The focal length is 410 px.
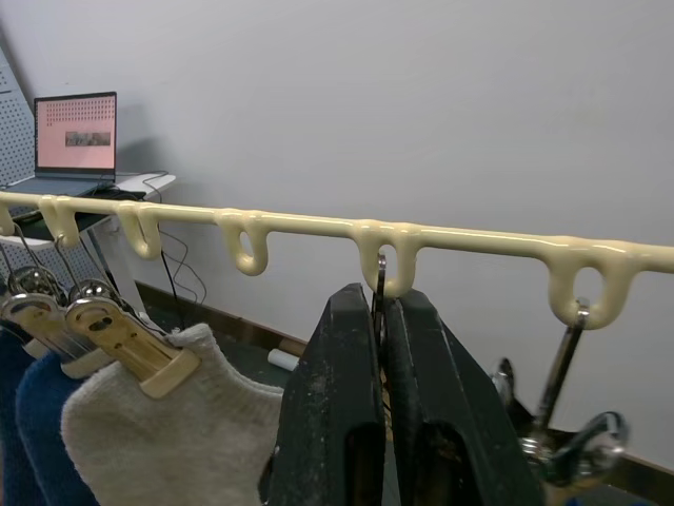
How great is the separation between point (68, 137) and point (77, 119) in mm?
53

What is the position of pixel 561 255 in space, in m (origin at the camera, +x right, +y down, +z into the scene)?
(0.046, 0.001, 0.085)

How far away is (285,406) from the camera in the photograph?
6.5 centimetres

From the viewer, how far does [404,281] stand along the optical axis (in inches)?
3.63

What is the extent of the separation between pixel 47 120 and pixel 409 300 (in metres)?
1.295

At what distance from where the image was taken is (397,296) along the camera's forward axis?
89 millimetres

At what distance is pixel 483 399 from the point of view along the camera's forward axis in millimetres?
64

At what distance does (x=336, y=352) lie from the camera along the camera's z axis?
7.0 cm

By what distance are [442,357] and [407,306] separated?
1.6 centimetres

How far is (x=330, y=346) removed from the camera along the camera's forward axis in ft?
0.236

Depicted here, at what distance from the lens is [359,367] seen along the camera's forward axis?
0.066m

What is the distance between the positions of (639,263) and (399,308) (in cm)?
5.0

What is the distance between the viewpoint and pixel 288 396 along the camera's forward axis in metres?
0.067

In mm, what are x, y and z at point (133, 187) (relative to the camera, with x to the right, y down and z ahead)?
(-477, -146, 959)

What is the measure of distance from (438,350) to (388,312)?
1.7cm

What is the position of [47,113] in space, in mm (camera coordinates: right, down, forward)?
(-755, -356, 1064)

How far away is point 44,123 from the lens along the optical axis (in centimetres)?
107.1
